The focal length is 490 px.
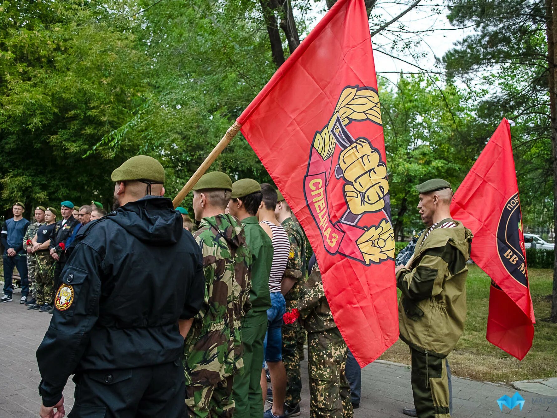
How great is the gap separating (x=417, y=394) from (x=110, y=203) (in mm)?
25112

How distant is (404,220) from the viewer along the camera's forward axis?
3736cm

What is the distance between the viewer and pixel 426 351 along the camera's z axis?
3969 millimetres

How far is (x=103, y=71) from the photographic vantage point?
1872cm

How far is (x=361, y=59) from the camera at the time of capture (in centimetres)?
329

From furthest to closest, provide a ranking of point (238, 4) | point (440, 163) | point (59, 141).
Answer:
1. point (440, 163)
2. point (59, 141)
3. point (238, 4)

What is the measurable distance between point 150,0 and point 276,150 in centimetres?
1409

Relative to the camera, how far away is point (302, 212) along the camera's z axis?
325cm

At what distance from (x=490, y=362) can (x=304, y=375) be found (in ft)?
9.60

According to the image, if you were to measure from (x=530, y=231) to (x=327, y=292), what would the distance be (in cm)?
8044

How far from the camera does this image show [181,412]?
2.76m

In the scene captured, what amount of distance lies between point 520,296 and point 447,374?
112 centimetres

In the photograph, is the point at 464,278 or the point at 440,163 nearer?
the point at 464,278

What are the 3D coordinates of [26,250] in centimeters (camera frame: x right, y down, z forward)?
(-591, 96, 1128)

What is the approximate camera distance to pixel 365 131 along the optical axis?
3.24 meters

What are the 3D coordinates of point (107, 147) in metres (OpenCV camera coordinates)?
(-6.84, -2.45, 19.33)

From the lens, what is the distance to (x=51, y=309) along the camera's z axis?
10518 millimetres

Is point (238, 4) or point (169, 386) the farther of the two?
point (238, 4)

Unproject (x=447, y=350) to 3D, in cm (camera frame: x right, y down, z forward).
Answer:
(137, 115, 398)

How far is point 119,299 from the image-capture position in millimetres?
2468

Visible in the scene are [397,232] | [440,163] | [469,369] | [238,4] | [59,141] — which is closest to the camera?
[469,369]

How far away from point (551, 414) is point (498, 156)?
9.00ft

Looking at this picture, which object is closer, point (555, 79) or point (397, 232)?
point (555, 79)
